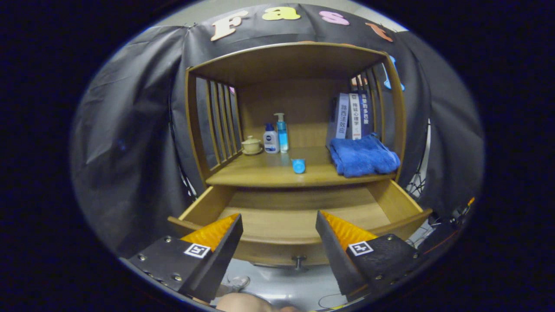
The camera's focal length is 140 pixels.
The 3D distance between the pulled-out wooden drawer at (x=299, y=219) and the surface at (x=342, y=147) comes to 25.9 centimetres.
The distance between the camera and the pulled-out wooden drawer at (x=299, y=219) comes out to 35.9 centimetres.
The segment joining the wooden cabinet countertop at (x=268, y=173) and the folded blue towel at (x=364, y=157) has a length of 25.5 centimetres.
The saucer at (x=252, y=144) has a depth from the camera of 58.5 centimetres.
As the crow flies, the surface at (x=281, y=189) to the saucer at (x=252, y=144) is 24.5 centimetres.
